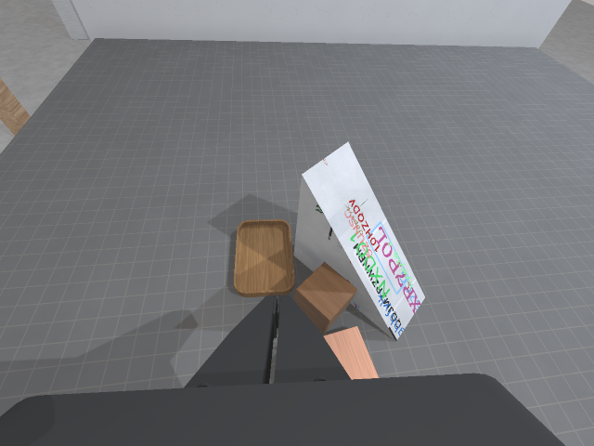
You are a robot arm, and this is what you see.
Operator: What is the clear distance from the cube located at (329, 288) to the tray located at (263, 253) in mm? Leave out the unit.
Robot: 12
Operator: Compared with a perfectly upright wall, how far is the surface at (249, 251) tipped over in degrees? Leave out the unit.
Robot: 90
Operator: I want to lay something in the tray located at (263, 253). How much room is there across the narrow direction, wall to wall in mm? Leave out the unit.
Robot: 58
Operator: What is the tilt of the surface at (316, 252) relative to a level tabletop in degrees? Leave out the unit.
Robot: 90
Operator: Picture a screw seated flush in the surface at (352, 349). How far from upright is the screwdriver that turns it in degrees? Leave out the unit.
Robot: 0
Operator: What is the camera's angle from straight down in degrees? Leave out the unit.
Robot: 38
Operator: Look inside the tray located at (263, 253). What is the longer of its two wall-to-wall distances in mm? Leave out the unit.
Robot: 88
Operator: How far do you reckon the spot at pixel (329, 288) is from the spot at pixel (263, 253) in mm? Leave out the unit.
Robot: 96
